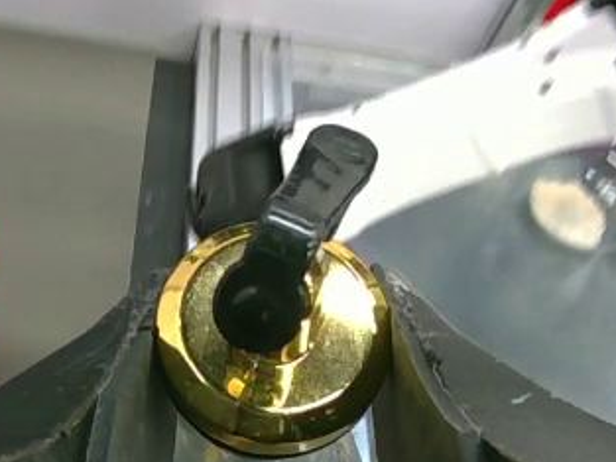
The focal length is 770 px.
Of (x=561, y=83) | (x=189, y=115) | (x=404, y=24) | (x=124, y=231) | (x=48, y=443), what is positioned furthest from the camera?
(x=404, y=24)

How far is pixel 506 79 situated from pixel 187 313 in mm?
336

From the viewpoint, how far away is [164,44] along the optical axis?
2.451ft

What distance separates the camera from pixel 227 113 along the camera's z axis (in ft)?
2.23

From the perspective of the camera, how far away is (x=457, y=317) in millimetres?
616

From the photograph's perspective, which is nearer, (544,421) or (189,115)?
(544,421)

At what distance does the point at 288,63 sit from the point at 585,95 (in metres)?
0.39

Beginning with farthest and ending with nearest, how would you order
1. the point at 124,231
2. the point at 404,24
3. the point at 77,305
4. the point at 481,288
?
the point at 404,24 → the point at 481,288 → the point at 124,231 → the point at 77,305

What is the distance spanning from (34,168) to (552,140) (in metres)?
0.39

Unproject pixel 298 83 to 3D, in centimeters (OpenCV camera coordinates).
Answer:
(-1.0, -14.2, 73.5)

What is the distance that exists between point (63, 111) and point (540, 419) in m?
0.61

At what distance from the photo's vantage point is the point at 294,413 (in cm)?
10.7

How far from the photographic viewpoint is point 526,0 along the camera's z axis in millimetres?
729

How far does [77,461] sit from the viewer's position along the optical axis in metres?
0.07

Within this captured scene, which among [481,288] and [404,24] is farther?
[404,24]

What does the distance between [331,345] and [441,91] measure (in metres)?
0.33

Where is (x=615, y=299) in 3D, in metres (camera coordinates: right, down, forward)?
(0.263, 0.058, 0.676)

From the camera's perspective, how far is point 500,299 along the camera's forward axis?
0.64 m

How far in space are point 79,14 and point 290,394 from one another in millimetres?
688

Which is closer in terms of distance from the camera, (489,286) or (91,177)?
(91,177)

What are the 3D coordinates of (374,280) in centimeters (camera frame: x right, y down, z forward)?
(1.1, 0.8, 12.4)

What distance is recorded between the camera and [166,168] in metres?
0.64

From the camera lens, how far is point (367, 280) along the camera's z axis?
0.12 meters
